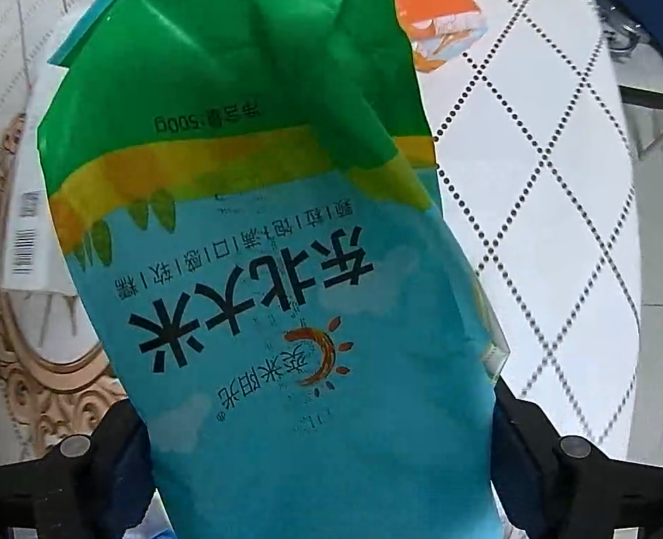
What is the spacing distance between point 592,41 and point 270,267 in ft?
0.873

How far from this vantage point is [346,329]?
0.086 metres

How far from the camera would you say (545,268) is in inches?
8.15

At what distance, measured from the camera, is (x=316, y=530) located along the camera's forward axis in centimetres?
9.0

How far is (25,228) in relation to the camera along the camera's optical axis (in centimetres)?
25.3

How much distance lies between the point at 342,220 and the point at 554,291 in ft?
0.550

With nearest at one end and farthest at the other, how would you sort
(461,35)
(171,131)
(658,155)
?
(171,131), (461,35), (658,155)

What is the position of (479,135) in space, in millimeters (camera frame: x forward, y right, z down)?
(220, 81, -73)

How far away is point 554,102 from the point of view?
0.707ft

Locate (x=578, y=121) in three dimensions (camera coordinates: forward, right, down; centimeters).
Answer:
(21.3, 14.3, -8.4)

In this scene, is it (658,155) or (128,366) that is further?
(658,155)

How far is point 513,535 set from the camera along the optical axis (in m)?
0.189

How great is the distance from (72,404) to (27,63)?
0.941 feet

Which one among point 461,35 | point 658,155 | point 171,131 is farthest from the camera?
point 658,155

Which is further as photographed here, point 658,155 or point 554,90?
point 658,155

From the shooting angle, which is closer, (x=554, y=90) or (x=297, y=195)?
(x=297, y=195)

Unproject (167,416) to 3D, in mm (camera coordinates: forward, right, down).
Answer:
(85, -35, 32)

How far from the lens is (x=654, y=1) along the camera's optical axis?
451mm

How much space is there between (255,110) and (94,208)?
3.7 cm

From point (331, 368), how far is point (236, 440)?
2.6cm

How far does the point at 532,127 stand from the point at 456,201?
0.212 feet

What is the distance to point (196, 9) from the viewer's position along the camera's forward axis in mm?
68

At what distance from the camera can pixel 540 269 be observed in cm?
20.7
